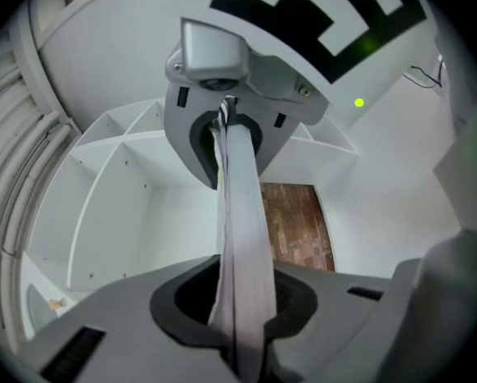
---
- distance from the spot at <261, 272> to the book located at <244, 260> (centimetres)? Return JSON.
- {"answer_cm": 1.2}
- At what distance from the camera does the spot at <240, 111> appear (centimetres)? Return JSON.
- {"answer_cm": 7.6}
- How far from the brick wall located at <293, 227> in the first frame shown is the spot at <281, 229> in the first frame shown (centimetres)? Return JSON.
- {"answer_cm": 6.0}
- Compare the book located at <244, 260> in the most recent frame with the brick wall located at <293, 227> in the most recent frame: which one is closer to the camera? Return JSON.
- {"answer": "book"}
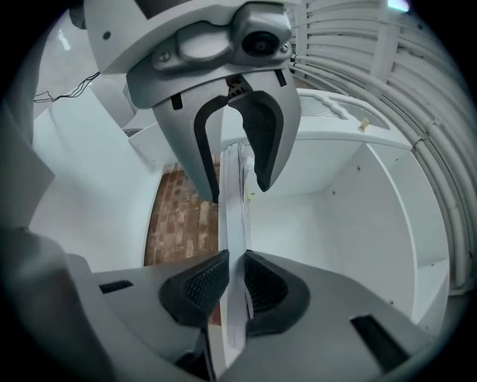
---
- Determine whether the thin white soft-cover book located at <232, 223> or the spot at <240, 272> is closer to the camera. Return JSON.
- {"answer": "spot at <240, 272>"}
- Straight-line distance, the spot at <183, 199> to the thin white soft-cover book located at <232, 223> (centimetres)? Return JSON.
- {"answer_cm": 51.9}
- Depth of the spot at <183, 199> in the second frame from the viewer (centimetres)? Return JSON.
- {"answer_cm": 55.1}
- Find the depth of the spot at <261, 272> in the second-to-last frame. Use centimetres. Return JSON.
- {"answer_cm": 6.0}
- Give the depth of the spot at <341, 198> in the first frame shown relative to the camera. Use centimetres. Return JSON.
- {"answer_cm": 47.0}
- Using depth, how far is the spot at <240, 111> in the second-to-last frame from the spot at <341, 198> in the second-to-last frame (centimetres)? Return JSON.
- {"answer_cm": 60.5}
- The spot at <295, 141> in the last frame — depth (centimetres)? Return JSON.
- {"answer_cm": 17.9}
